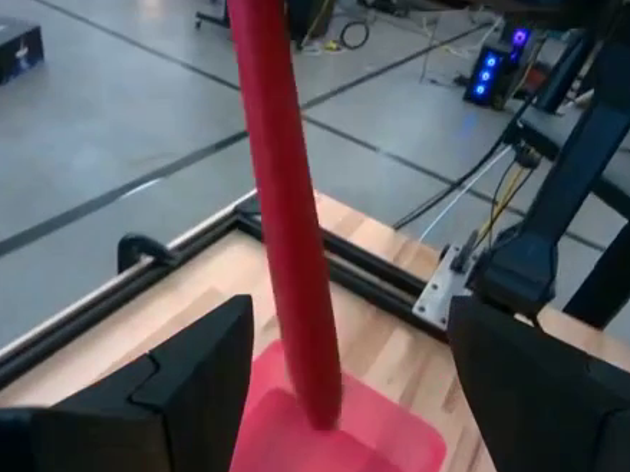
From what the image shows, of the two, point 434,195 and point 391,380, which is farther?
point 434,195

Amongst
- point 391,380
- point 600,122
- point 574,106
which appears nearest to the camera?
point 600,122

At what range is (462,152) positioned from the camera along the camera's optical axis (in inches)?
124.66

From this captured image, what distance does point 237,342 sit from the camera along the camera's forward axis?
8.9 cm

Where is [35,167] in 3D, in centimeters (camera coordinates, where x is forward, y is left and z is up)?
(211.6, 129.3, 31.8)

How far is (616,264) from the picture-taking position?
782 mm

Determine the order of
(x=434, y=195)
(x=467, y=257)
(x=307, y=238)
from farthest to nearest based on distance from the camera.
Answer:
(x=434, y=195) > (x=467, y=257) > (x=307, y=238)

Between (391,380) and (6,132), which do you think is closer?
(391,380)

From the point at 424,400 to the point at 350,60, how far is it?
4052 mm

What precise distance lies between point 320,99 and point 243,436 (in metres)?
3.179

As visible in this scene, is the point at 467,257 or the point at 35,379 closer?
the point at 35,379

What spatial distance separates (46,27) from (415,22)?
12.901ft

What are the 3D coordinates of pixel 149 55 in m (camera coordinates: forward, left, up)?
(3.406, 1.224, 1.339)

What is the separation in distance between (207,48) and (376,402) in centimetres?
379.9

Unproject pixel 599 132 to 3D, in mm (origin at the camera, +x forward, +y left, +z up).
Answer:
(425, -260, 95)

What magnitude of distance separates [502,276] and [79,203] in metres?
1.920

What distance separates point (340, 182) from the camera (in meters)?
2.538

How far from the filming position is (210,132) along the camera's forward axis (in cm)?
268.6

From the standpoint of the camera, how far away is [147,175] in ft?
7.312

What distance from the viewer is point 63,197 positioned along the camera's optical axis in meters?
1.990

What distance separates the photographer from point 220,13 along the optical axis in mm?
4350

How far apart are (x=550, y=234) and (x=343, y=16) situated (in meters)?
5.222

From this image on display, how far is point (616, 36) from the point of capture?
385 millimetres
